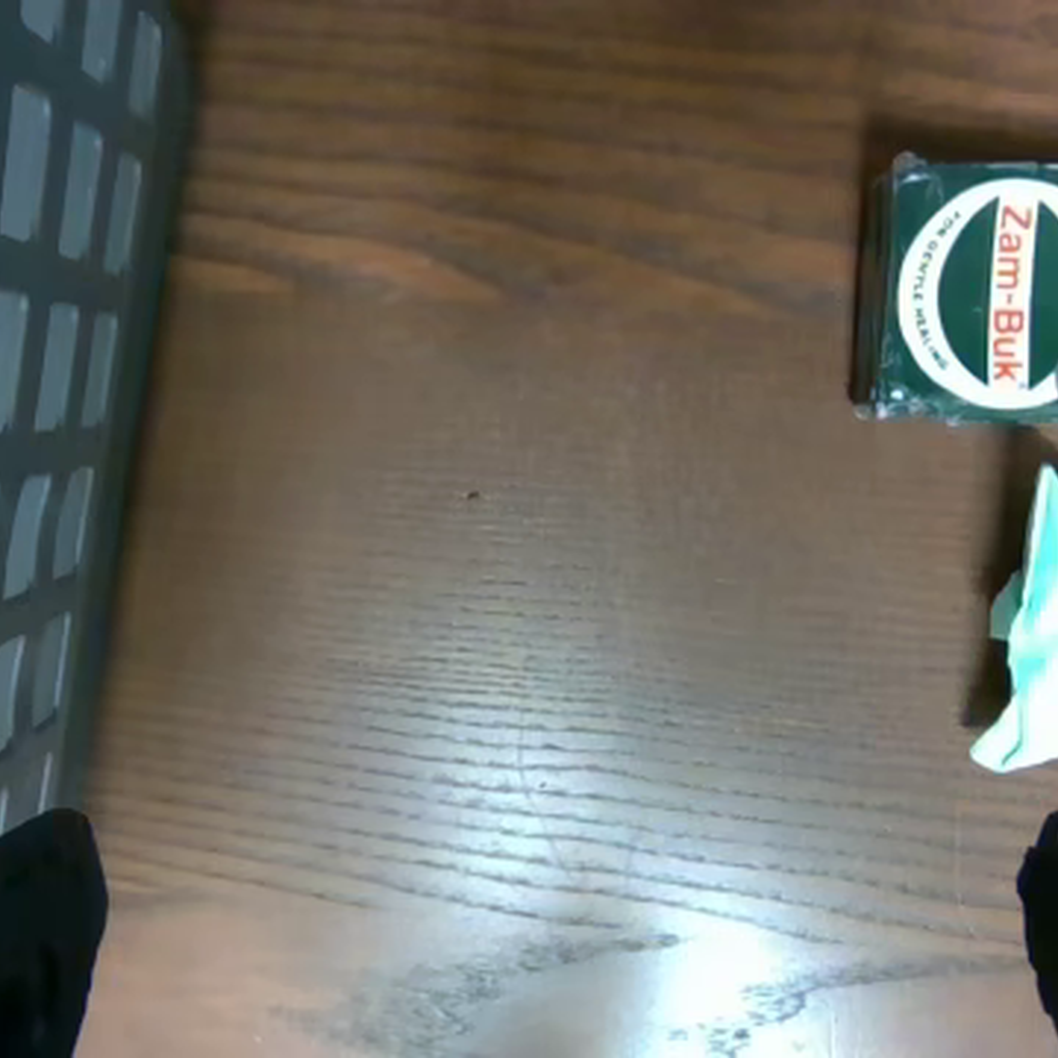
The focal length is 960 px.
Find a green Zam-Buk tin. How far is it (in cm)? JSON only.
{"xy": [1000, 295], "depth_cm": 23.2}
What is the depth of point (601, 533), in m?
0.270
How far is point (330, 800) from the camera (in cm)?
28.4
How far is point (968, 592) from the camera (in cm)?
26.6
